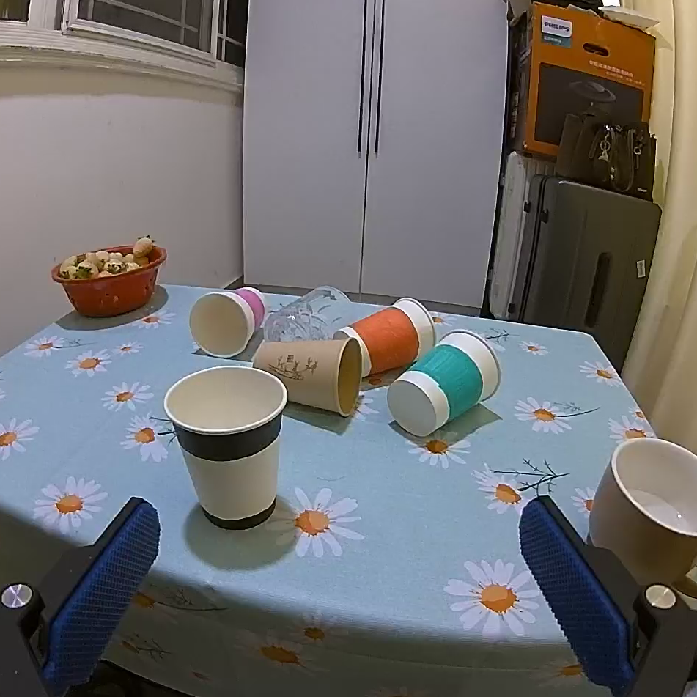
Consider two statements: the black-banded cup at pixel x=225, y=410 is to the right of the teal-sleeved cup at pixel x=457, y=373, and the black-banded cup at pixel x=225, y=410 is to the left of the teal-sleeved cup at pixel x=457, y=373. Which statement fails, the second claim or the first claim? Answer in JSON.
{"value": "the first claim"}
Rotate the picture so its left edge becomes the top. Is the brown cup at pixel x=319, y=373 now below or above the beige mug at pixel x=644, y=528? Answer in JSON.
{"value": "above"}
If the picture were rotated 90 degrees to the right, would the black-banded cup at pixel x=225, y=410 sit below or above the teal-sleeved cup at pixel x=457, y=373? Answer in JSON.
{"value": "above"}
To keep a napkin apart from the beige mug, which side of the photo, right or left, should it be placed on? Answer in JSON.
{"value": "left"}
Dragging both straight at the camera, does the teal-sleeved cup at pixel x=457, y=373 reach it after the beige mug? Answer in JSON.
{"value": "yes"}
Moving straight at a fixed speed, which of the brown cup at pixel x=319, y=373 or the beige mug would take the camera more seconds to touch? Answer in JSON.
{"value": "the brown cup"}
